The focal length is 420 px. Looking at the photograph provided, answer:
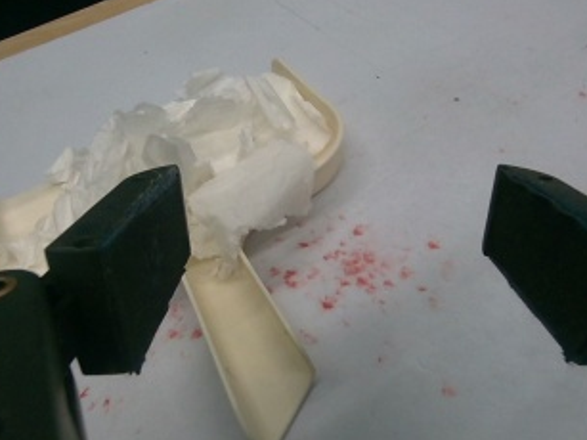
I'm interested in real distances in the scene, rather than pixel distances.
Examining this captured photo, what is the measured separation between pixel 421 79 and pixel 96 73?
22.9cm

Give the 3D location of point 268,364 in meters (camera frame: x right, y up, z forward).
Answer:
(-0.009, -0.053, 0.154)

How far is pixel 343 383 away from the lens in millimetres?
145

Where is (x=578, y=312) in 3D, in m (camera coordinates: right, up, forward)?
(0.054, -0.018, 0.075)

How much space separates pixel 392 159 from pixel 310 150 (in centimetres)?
4.2

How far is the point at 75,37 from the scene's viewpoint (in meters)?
0.348

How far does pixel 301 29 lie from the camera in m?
0.296

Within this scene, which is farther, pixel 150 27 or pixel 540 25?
pixel 150 27

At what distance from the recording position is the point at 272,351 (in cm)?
15.7

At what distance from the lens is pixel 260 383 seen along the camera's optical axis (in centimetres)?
15.1

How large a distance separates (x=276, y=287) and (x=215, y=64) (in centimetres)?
18.3

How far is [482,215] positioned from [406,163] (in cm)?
4.5

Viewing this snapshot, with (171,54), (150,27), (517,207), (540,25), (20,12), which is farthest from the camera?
(20,12)

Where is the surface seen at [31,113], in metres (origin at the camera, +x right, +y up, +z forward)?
(-0.177, 0.072, 0.288)

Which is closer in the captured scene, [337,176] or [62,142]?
[337,176]

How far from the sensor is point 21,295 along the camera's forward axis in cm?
6.9

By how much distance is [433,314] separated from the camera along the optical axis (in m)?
0.154

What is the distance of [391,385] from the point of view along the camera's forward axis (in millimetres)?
142

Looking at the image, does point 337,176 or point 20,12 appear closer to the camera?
point 337,176

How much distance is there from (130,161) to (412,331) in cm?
13.7

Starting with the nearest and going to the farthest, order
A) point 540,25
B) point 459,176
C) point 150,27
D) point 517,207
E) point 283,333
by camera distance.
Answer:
point 517,207
point 283,333
point 459,176
point 540,25
point 150,27

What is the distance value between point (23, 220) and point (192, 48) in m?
0.164

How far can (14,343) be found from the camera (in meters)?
0.059
